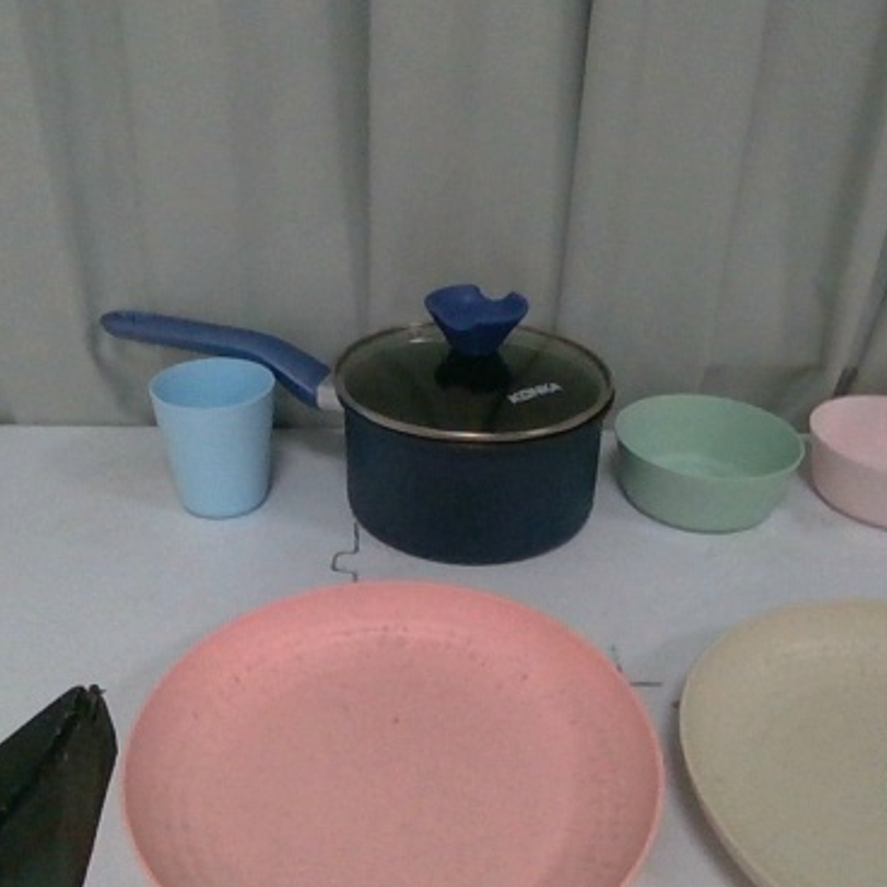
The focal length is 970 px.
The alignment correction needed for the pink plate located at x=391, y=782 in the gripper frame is 1.0 cm to the left and 25.9 cm down.
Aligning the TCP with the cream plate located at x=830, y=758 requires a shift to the right.
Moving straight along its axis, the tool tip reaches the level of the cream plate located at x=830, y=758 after 23.4 cm.
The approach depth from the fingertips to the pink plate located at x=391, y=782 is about 23.2 cm.
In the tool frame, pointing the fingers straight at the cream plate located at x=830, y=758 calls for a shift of 18.7 cm to the right and 24.8 cm down.
